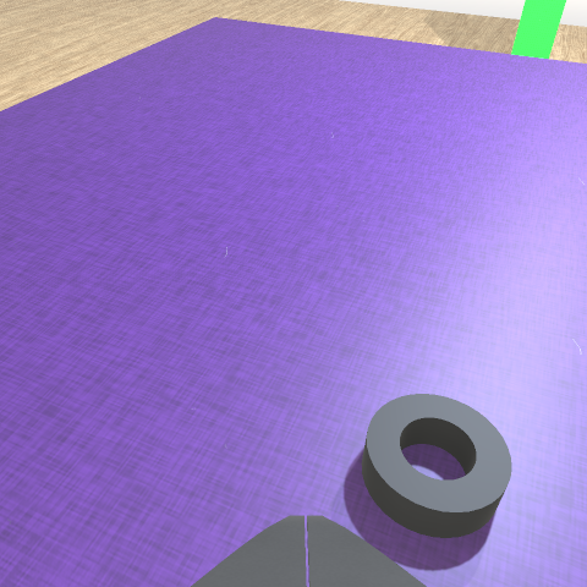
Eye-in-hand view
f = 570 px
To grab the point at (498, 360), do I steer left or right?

Pretty sure it's right.

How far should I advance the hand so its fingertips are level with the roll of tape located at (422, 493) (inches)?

About 2.9 inches, forward only.

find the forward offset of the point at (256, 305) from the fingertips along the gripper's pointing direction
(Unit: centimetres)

Roughly 19.8 centimetres.

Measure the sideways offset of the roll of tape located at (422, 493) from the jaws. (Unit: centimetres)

Close to 4.8 centimetres to the right.

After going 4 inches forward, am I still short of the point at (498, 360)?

Yes.

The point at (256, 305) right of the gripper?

No.

